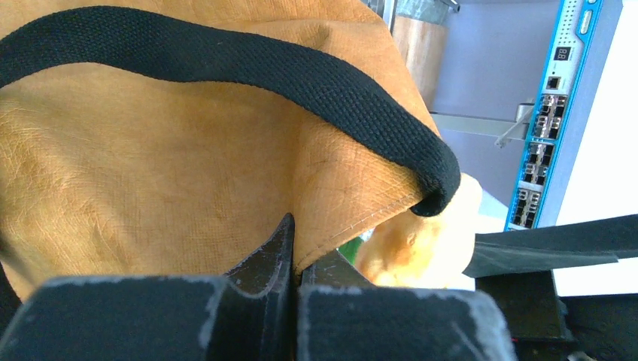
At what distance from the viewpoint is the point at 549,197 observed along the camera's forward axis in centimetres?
47.6

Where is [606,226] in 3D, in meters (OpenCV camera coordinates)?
(0.156, 0.024, 0.174)

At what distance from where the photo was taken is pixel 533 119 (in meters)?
0.449

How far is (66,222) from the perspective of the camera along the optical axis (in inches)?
6.54

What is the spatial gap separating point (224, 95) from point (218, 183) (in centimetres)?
5.3

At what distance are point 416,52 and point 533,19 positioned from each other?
0.250 meters

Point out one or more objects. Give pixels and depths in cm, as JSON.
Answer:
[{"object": "grocery bag", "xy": [150, 174], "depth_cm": 18.2}]

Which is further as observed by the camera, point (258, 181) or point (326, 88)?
point (258, 181)

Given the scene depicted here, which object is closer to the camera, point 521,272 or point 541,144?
point 521,272

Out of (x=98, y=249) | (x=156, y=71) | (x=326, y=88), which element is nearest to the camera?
(x=326, y=88)

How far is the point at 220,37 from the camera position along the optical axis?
141mm

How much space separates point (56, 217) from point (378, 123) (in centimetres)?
16.9

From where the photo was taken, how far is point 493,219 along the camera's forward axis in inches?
29.91

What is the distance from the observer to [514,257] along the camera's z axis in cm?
18.6

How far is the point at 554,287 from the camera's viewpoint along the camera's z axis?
0.637 ft

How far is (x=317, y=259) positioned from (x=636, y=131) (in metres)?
0.770

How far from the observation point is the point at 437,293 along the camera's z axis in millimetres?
33

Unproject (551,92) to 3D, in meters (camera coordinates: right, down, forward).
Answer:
(0.312, -0.120, 0.429)
